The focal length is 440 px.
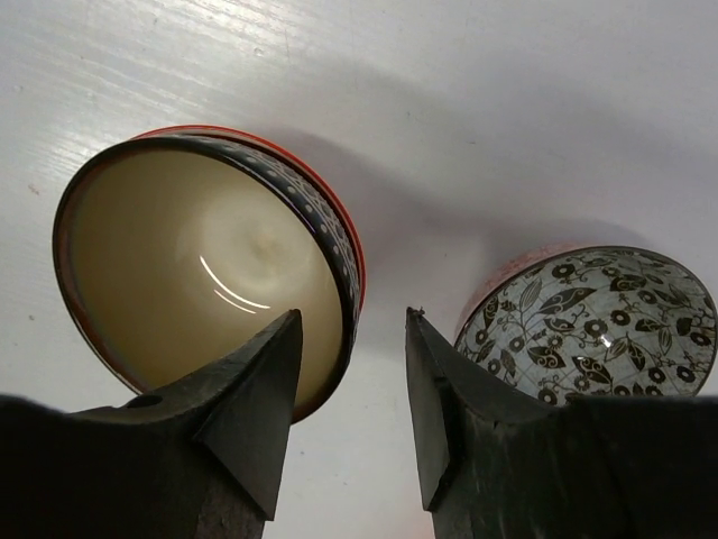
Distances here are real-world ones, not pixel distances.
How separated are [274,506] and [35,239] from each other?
19.7 cm

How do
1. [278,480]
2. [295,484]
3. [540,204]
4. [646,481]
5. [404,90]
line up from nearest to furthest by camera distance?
[646,481], [278,480], [404,90], [540,204], [295,484]

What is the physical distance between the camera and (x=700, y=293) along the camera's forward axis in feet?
0.583

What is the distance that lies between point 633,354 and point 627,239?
0.193ft

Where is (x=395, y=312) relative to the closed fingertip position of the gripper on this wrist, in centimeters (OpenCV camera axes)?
(2.1, 0.7, 9.4)

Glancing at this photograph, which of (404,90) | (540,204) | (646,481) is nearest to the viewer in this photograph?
(646,481)

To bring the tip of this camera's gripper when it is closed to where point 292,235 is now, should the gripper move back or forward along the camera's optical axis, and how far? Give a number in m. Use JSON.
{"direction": "forward", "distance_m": 0.056}

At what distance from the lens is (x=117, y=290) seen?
0.172m

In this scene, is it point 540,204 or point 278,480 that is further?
point 540,204

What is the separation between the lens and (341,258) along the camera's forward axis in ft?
0.439

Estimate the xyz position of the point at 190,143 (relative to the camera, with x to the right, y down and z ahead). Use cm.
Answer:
(-5.2, -3.6, 12.8)

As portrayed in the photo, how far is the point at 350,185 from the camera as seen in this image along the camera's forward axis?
0.698ft

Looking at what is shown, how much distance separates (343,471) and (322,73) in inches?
9.59

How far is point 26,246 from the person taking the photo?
223 millimetres

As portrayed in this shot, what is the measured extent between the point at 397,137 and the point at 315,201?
0.082 metres

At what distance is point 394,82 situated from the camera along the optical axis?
19.4 centimetres

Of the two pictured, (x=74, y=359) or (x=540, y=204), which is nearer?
(x=540, y=204)

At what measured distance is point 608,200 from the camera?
0.716 ft

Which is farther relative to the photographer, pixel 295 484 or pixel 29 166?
pixel 295 484

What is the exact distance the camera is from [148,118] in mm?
198

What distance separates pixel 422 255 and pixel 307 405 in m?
0.103

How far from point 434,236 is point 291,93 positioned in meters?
0.096

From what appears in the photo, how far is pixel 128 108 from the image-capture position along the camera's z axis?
19.6cm

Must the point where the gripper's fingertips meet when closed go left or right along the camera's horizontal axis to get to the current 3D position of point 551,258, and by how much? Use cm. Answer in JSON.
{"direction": "right", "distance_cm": 7.7}

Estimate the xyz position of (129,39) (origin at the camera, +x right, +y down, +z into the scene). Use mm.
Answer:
(-101, -96, 185)

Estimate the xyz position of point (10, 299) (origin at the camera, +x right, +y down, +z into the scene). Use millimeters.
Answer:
(-193, 17, 235)

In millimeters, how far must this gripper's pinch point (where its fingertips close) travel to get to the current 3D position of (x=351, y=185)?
86
